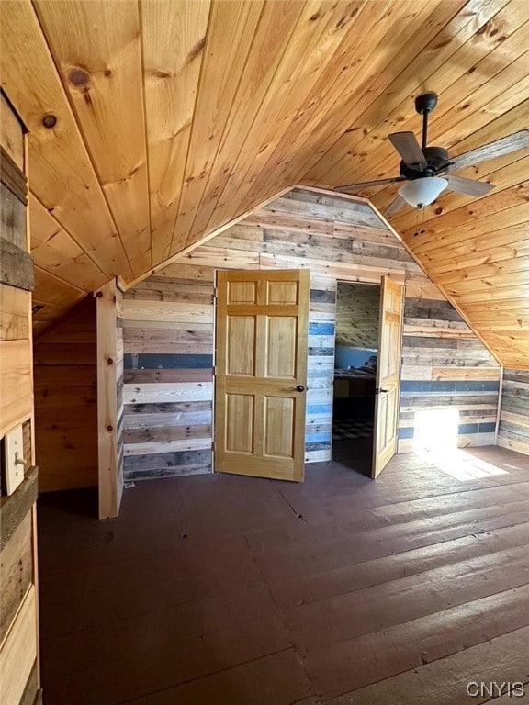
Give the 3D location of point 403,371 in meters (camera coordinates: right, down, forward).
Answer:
(1.69, 0.23, 3.87)

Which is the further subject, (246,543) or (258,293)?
(258,293)

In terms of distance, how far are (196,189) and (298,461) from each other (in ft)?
8.32

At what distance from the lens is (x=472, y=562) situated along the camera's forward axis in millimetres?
2086

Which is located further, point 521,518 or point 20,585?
point 521,518

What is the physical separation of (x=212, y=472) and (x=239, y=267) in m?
2.10

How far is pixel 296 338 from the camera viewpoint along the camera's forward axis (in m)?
3.07

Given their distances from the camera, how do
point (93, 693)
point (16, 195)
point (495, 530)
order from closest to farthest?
point (16, 195) < point (93, 693) < point (495, 530)

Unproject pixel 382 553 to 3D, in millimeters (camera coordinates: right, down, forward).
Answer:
(792, 1352, 2133)

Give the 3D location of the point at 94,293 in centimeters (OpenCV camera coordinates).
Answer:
(-122, -42, 227)

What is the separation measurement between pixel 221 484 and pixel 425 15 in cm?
332

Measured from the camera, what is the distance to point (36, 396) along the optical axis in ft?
8.84

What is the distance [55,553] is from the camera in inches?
80.8

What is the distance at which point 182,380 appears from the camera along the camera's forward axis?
314 centimetres

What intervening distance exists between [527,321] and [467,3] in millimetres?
3088

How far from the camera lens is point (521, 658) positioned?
1.45 m

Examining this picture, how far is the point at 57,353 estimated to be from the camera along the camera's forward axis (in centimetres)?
271

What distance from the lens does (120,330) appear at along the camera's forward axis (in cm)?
277

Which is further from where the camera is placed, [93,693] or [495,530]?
[495,530]

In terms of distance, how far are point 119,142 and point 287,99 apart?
69 centimetres

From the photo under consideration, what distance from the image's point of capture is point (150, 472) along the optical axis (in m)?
3.09

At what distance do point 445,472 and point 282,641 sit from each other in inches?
107

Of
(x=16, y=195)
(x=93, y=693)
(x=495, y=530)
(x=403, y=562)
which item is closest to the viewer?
(x=16, y=195)
